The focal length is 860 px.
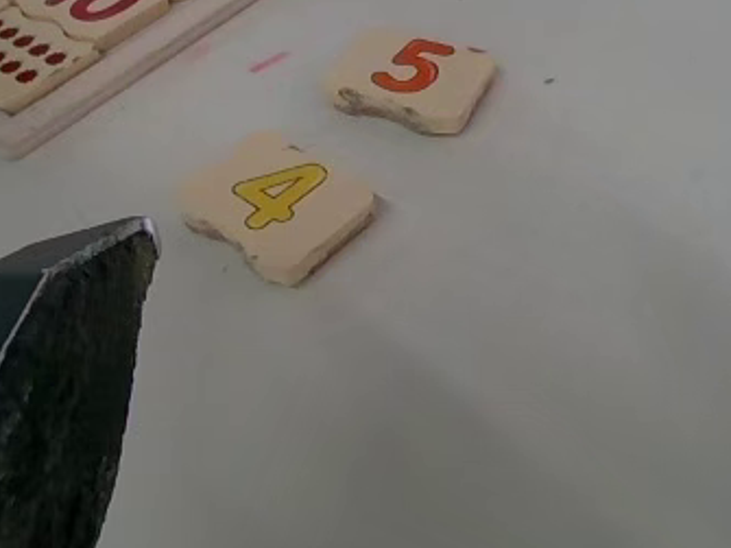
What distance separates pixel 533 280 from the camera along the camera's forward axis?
0.512 feet

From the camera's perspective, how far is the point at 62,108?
7.66 inches

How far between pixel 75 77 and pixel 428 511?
13.5 centimetres

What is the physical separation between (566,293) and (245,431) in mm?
61

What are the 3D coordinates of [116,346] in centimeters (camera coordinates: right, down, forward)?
(-2.6, 0.7, 9.0)

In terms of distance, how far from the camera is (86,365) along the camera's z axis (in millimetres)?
81

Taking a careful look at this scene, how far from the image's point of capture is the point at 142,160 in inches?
7.27

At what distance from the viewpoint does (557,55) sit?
20.1cm

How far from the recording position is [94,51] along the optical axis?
0.205 meters

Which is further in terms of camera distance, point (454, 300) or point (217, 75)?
point (217, 75)

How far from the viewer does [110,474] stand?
89mm

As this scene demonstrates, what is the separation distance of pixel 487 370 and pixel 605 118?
7.1 cm

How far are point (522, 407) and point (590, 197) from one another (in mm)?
51

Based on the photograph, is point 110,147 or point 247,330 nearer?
point 247,330

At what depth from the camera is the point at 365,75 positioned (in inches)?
7.66

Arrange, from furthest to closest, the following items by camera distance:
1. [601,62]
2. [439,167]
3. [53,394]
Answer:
[601,62], [439,167], [53,394]

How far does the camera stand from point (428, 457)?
0.440 ft

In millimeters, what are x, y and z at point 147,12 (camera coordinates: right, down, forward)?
(-57, -68, 216)

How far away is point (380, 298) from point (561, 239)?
3.7 centimetres

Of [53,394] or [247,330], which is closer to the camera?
[53,394]

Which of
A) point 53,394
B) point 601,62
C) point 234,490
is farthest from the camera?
point 601,62

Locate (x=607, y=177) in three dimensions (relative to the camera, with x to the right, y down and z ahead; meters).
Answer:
(0.049, -0.019, 0.172)
